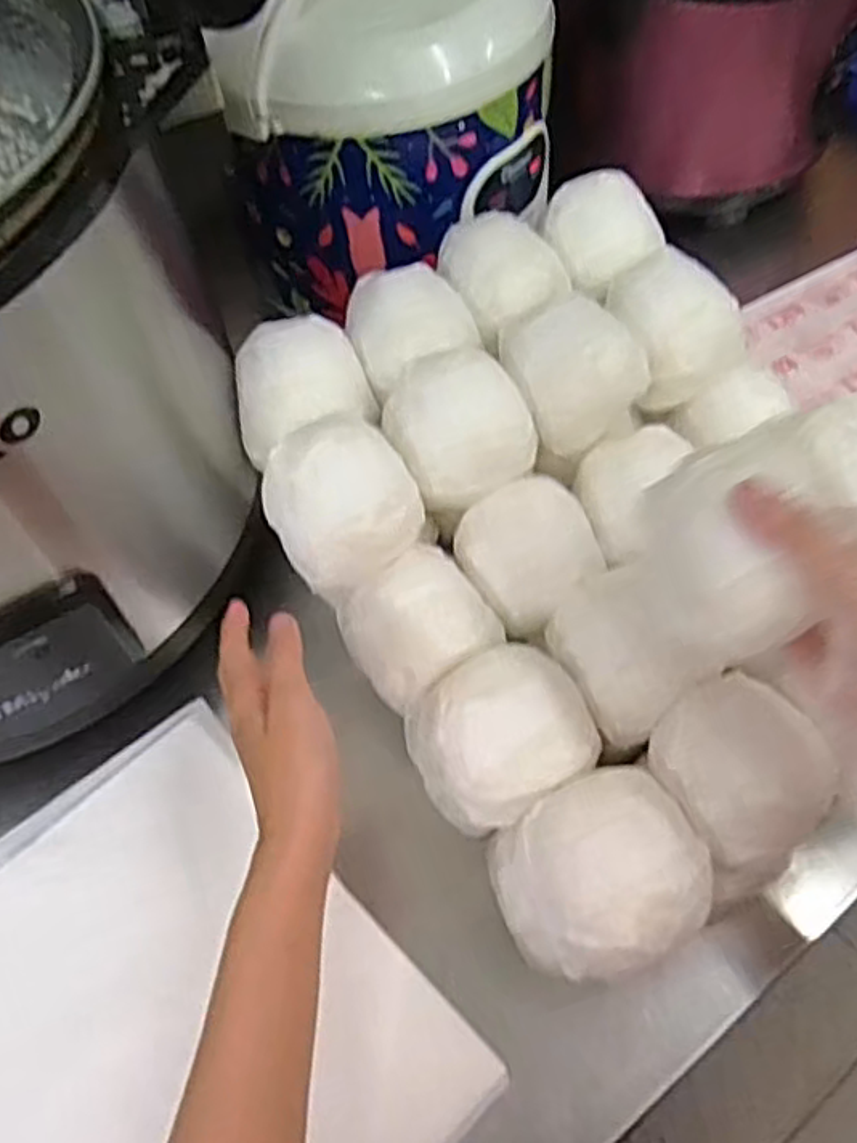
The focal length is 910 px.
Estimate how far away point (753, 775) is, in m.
0.410
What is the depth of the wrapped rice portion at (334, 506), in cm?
49.3
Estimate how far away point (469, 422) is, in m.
0.488
